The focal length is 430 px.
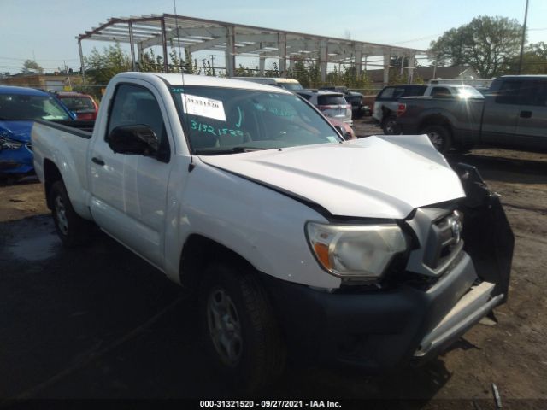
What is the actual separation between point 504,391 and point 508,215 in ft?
13.3

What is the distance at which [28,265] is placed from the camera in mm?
4426

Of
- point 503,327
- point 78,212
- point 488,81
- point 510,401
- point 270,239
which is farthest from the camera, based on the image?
point 488,81

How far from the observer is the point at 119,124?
368 cm

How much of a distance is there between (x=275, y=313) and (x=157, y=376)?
1.05 meters

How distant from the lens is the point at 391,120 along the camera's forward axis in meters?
14.9

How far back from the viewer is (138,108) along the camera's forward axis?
344 centimetres

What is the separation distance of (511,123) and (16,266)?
9470mm

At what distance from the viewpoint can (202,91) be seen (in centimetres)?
319

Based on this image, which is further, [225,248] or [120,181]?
[120,181]

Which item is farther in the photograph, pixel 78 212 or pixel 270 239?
pixel 78 212

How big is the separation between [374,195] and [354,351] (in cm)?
77

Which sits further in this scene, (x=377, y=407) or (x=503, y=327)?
(x=503, y=327)

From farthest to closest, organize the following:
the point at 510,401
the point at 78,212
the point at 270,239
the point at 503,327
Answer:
the point at 78,212
the point at 503,327
the point at 510,401
the point at 270,239

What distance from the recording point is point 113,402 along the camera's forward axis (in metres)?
2.46

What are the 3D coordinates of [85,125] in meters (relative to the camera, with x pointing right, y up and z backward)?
(-2.57, 1.08, -5.89)

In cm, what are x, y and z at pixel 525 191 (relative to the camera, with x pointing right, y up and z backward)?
(432, 23, -737)

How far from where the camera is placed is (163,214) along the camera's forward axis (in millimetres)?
2822

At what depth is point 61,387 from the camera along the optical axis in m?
2.58

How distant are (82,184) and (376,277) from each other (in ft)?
10.6

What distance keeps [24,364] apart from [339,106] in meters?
14.1

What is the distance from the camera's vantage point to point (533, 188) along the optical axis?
763cm

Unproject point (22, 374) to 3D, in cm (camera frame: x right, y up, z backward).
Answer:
(-157, -106, -270)
